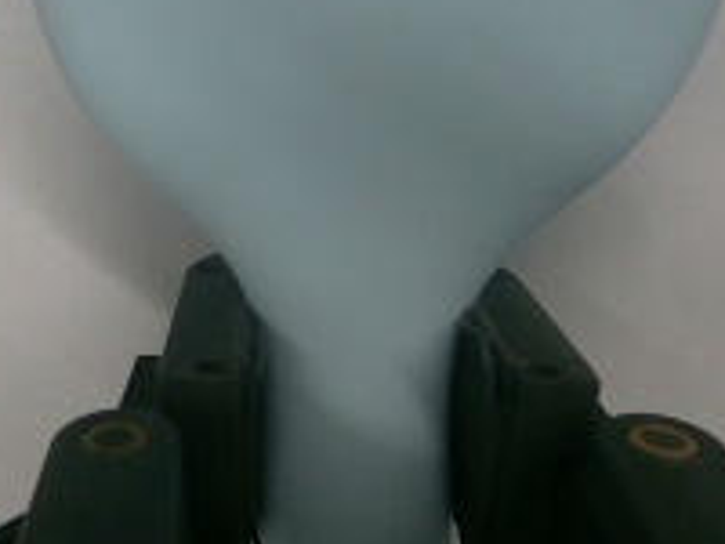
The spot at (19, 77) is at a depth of 106 millimeters.
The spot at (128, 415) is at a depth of 70 millimeters.
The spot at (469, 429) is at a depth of 81 millimeters.
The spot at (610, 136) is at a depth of 80 millimeters.
